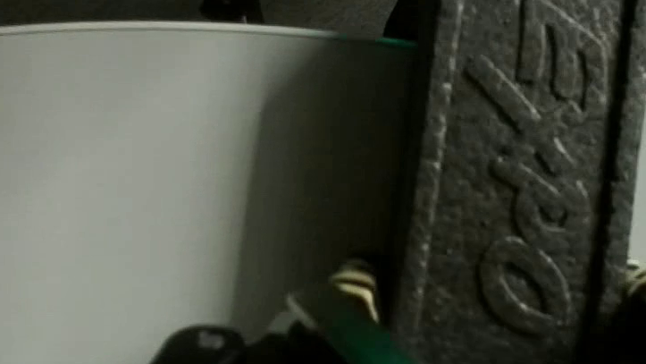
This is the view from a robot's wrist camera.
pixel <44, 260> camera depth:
17.1 cm.
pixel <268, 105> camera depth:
17.4 cm.
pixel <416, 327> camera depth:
13.6 cm.
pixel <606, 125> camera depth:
13.7 cm.
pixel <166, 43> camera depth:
17.7 cm.
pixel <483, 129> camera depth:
13.8 cm.
